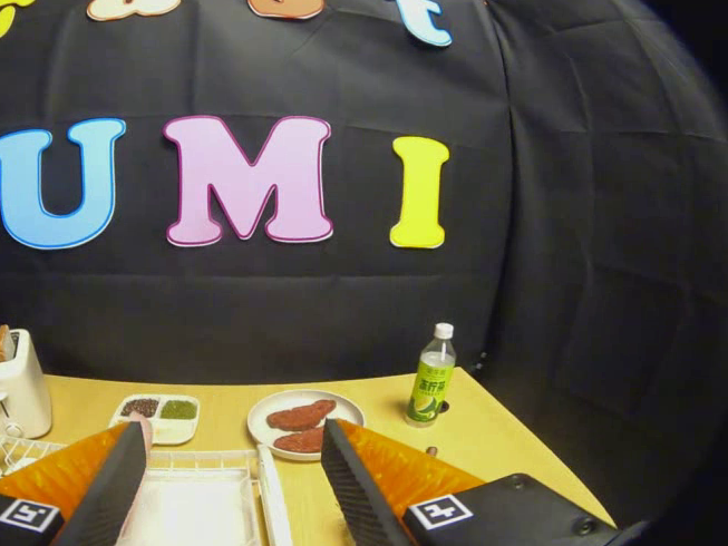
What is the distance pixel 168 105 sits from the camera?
59.8 centimetres

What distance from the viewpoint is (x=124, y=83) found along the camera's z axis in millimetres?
542

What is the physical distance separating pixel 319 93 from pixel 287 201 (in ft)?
0.996

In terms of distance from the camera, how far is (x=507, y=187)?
1.011 meters

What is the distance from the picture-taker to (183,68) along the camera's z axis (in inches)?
23.35

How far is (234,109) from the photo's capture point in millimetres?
661

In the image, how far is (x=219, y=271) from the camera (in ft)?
2.323

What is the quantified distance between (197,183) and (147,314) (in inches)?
13.29

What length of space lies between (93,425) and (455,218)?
3.195 feet

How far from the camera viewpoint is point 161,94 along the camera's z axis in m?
0.585

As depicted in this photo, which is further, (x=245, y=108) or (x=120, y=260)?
(x=245, y=108)

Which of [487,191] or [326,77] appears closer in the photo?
[326,77]

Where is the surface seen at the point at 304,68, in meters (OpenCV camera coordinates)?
(-0.092, -0.534, 0.709)

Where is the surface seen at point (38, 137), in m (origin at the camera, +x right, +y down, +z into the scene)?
(-0.633, -0.343, 0.477)

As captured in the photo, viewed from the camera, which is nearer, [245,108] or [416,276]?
[245,108]

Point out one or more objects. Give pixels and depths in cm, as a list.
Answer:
- wooden table (497, 451): 52.0 cm
- green-labelled bottle (430, 374): 57.7 cm
- white toaster (5, 390): 30.7 cm
- white dish rack (196, 518): 32.5 cm

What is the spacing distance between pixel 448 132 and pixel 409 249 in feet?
1.233

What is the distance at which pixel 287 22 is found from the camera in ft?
2.198
